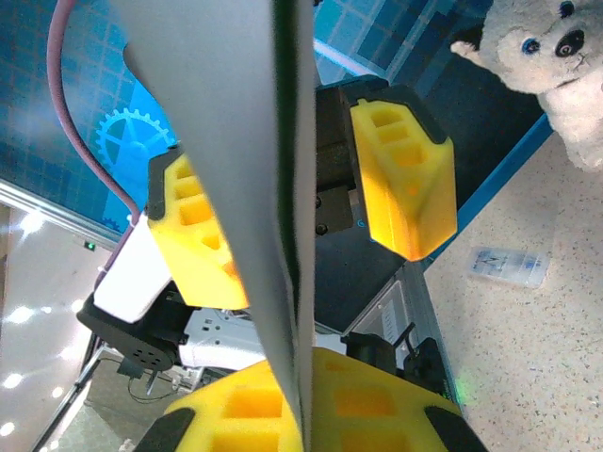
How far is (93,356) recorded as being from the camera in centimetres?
344.0

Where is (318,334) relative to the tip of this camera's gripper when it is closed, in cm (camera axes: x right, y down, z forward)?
(1.8, 9.2, 35.2)

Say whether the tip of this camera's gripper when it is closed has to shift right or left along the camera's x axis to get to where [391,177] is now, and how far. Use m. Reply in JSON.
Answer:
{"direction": "right", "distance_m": 0.027}

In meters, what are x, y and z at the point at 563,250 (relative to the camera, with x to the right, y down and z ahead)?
(0.296, 0.024, 0.413)

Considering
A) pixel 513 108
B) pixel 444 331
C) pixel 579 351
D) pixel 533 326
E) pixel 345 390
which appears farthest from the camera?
pixel 513 108

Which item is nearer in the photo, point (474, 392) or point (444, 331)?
point (474, 392)

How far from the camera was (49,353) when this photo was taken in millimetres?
3501

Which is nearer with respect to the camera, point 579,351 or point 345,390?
point 345,390

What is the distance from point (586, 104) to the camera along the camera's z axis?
1.211ft

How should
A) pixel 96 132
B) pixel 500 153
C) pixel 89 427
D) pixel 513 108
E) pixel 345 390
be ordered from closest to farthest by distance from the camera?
pixel 345 390 < pixel 513 108 < pixel 500 153 < pixel 96 132 < pixel 89 427

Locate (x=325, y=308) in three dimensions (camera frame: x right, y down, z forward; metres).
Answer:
(0.051, 0.178, 0.835)

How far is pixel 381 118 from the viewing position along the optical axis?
14.2 cm

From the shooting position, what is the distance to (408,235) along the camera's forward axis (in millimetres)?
109

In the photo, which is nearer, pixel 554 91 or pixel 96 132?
pixel 554 91

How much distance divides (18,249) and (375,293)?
3541 millimetres

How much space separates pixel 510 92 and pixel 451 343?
391 millimetres

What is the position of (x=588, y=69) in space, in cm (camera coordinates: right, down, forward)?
(25.0, -14.1, 32.0)

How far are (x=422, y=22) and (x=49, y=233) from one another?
3612 mm

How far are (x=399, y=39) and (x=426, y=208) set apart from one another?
1.712 ft

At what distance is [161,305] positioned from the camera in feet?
1.431

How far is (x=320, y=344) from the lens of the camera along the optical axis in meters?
0.436

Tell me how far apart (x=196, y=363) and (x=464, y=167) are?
20.65 inches

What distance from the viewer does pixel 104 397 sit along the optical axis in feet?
11.154

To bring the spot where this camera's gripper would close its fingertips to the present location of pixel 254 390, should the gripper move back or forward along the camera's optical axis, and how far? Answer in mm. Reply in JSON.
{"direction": "back", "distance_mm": 22}

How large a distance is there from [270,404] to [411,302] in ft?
2.049

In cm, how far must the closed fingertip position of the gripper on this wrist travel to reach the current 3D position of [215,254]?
4.1

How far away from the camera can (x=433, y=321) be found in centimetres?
57.0
